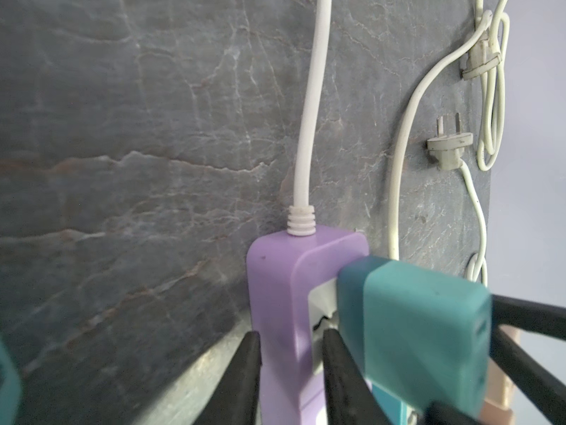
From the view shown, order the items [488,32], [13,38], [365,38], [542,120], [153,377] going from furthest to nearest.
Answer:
[542,120]
[488,32]
[365,38]
[153,377]
[13,38]

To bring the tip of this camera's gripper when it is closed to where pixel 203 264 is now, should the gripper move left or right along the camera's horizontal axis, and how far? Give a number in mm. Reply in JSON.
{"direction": "left", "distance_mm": 32}

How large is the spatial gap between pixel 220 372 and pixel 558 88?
557 millimetres

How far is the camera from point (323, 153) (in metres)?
0.133

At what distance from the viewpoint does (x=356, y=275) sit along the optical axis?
92 millimetres

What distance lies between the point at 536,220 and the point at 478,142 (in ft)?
0.628

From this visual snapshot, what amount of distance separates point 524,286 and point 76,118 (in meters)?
0.592

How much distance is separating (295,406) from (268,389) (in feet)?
0.053

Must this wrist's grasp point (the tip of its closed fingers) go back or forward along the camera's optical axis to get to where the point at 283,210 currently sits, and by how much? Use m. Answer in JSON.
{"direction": "forward", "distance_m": 0.024}

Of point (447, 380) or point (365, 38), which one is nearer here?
point (447, 380)

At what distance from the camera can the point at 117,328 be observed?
0.080m

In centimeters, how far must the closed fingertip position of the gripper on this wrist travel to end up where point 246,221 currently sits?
5.0

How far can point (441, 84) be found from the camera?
22.9 centimetres

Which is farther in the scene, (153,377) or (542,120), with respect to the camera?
(542,120)

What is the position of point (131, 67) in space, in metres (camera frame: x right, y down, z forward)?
(-0.048, -0.043, 0.076)

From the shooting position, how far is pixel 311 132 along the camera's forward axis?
4.35 inches

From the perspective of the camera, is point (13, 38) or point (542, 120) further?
point (542, 120)

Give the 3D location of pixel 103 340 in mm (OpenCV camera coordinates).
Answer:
(-57, 38, 78)

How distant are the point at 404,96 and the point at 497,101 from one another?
0.970 feet

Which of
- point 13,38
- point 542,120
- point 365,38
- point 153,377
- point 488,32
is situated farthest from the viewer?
point 542,120

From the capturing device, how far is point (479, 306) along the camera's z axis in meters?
0.069

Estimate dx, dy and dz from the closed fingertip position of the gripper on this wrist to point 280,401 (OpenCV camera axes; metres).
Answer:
(-0.002, 0.023, 0.004)

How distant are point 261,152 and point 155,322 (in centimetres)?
7.5

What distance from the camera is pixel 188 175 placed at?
0.089 meters

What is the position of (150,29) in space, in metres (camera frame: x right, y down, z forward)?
(-0.044, -0.056, 0.079)

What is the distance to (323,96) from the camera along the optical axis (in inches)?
5.11

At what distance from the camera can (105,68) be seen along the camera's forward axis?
7.2 cm
